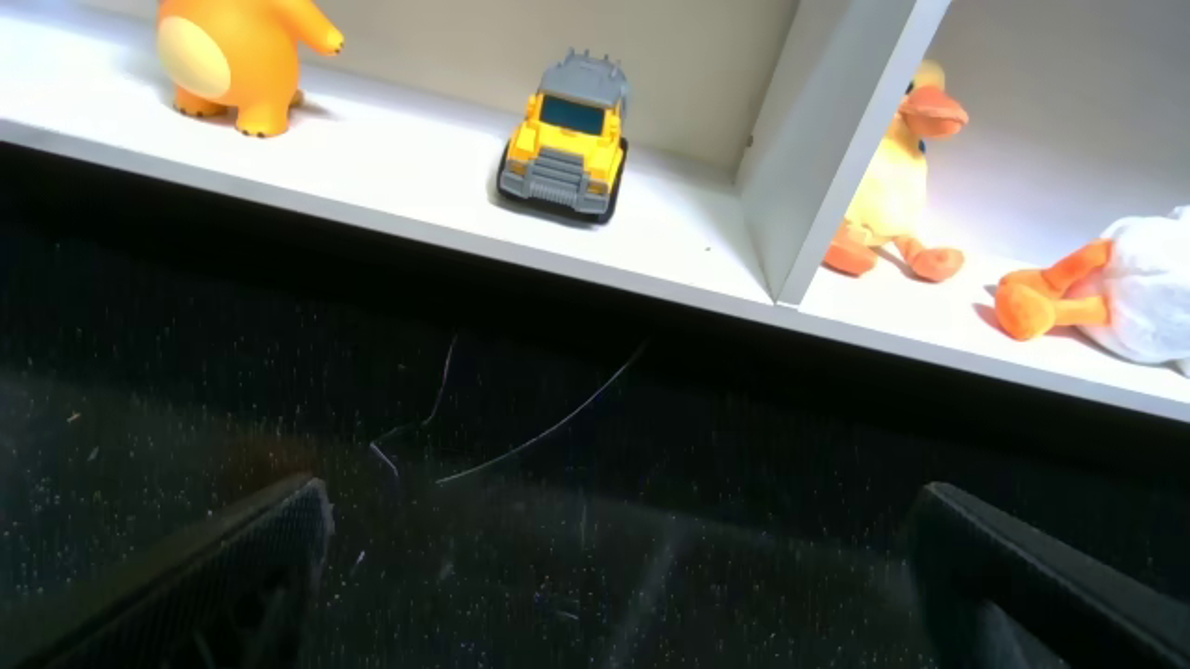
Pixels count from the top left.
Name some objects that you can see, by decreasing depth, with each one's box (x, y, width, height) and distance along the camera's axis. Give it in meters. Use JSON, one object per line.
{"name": "yellow plush duck", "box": [824, 61, 145, 221], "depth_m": 0.342}
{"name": "white plush toy", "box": [997, 206, 193, 171], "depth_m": 0.315}
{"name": "yellow toy truck", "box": [496, 48, 132, 177], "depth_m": 0.293}
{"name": "orange toy figure", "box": [158, 0, 186, 138], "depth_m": 0.292}

